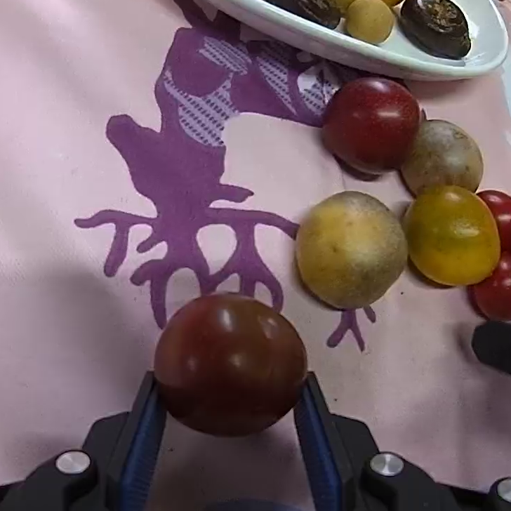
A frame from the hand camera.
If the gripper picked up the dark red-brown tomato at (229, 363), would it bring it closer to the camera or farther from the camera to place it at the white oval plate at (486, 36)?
Farther
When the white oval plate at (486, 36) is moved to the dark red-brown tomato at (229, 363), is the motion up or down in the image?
Down
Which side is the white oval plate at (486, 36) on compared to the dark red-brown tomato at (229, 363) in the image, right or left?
Right
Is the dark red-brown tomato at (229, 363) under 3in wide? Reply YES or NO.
YES
